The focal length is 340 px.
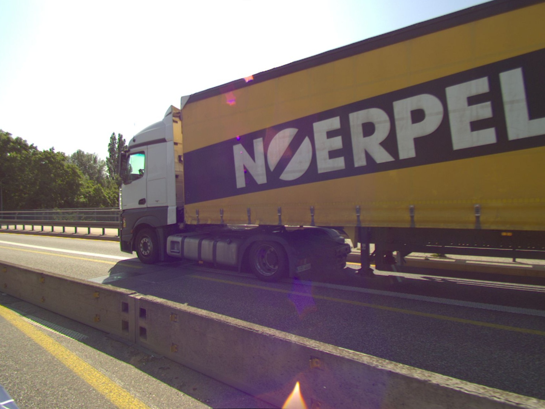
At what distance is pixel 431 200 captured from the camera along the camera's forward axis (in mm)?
4920

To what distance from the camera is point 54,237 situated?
16.3 meters

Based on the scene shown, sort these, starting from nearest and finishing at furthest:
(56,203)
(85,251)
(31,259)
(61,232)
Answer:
(31,259)
(85,251)
(61,232)
(56,203)

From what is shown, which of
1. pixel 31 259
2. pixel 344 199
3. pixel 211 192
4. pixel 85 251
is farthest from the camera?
pixel 85 251

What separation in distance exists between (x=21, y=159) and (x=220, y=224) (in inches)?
1369

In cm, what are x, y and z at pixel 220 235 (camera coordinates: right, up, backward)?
(-113, -64, -725)

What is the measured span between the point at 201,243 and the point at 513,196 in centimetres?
554

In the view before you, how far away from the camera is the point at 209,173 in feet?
23.4

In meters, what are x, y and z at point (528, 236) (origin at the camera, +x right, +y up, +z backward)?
(3.29, -0.40, -4.63)

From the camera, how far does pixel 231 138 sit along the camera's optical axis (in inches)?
321

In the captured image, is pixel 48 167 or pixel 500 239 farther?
pixel 48 167

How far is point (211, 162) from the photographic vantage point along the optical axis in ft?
23.4

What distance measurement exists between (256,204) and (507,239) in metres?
3.86

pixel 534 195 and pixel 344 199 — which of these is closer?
pixel 534 195

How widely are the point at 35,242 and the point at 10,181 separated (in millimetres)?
24023

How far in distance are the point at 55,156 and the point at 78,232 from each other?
21.6 meters

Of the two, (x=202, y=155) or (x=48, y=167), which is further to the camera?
(x=48, y=167)

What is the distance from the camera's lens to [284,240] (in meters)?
6.36

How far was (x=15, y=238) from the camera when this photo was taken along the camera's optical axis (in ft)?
51.5

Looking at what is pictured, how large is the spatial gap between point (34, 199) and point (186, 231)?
31.9m

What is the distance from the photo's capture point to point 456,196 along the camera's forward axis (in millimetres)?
4762

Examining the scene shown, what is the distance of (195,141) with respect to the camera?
7405 mm

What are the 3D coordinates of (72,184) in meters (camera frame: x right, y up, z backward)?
(-21.02, 2.06, -34.27)
